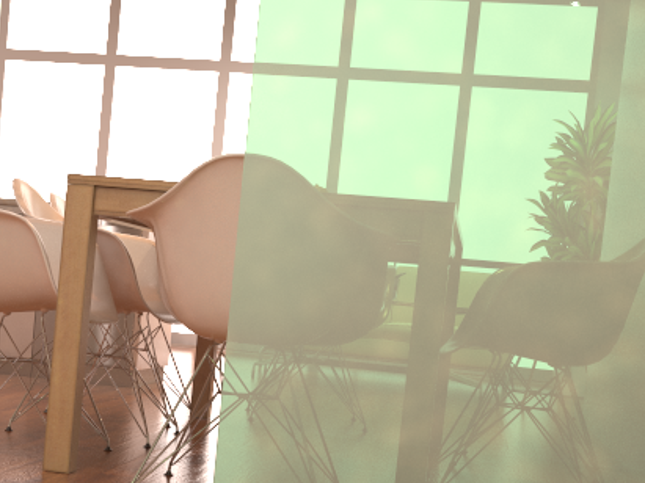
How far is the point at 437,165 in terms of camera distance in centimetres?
217

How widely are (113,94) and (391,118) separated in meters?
10.3

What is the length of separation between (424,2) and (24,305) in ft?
6.83

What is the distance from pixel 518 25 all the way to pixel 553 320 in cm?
44

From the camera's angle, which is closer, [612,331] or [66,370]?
[612,331]

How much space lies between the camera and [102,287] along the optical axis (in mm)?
4326

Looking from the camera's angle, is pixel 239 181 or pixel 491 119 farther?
pixel 239 181

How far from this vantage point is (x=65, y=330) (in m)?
3.70

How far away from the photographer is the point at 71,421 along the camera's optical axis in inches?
145

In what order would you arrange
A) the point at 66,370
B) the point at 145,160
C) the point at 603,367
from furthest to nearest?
1. the point at 145,160
2. the point at 66,370
3. the point at 603,367

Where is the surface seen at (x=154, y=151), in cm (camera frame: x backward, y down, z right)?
(-1218, -79, -147)

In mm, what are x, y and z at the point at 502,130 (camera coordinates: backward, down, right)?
(-2160, -162, 267)

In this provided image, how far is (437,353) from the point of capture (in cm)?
215

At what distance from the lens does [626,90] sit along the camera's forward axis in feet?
7.03

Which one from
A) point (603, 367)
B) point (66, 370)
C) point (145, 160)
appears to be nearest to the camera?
point (603, 367)

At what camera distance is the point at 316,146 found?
219cm

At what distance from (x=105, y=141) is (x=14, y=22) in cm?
136

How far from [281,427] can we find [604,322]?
51cm

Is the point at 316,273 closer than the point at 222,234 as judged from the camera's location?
Yes

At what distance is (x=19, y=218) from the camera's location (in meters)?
3.77

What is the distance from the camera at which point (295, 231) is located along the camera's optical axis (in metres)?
2.19

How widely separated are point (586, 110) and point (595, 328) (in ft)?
1.06

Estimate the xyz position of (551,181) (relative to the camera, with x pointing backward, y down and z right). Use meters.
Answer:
(-2.15, -0.09, 0.34)
